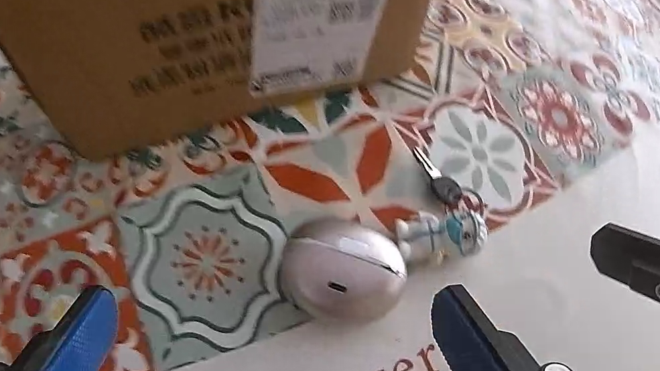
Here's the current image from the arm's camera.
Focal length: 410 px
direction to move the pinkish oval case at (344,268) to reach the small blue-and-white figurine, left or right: right
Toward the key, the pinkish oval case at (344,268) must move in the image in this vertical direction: up.
